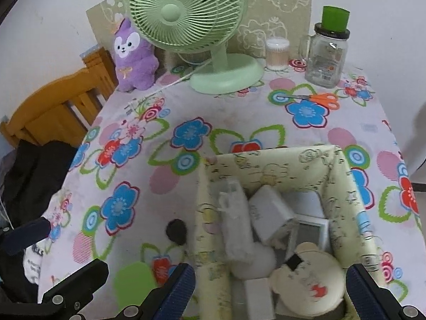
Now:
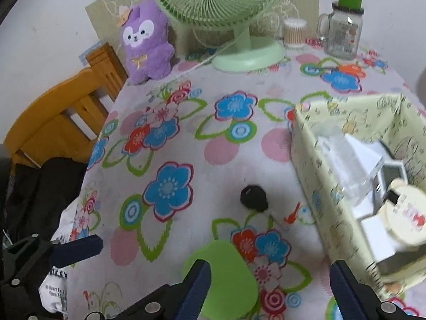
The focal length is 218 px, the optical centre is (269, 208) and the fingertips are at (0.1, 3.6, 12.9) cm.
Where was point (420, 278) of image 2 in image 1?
out of view
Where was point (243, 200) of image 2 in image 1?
[168, 231]
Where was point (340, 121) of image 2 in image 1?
[254, 175]
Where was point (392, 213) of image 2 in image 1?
[286, 279]
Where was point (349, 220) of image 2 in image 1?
[200, 286]
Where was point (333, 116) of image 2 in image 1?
[244, 169]
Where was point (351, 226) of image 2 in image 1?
[200, 292]
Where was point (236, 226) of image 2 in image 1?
[158, 253]
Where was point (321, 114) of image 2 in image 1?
[230, 168]
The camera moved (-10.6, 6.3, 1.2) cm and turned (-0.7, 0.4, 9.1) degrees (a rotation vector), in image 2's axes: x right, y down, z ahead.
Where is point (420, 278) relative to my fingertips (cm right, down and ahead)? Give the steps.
In image 1: out of view, so can't triangulate
Estimated depth ≈ 12.9 cm
Right of the camera ≈ 11.4 cm
Down from the camera ≈ 5.3 cm
From the fingertips = (right, down, depth) - fingertips = (11.4, 5.3, 12.9) - (0.1, 3.6, 12.9) = (11.3, 1.7, 0.0) cm
Would closing now pinch that exact spot? no
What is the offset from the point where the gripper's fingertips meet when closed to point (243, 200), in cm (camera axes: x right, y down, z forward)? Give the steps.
In image 1: (168, 231)
Lens distortion: too large to triangulate
Estimated depth ≈ 26.9 cm
Right of the camera = (x - centre x) · depth / focal length = (243 - 269) · 26.9 / 218 = -3.2 cm
Down from the camera = (y - centre y) · depth / focal length = (200 - 208) · 26.9 / 218 = -1.0 cm
From the fingertips = (right, down, depth) - fingertips = (-3.2, -1.0, 26.9) - (0.1, 3.6, 12.9) = (-3.3, -4.6, 14.0) cm
Would closing now pinch that exact spot? no
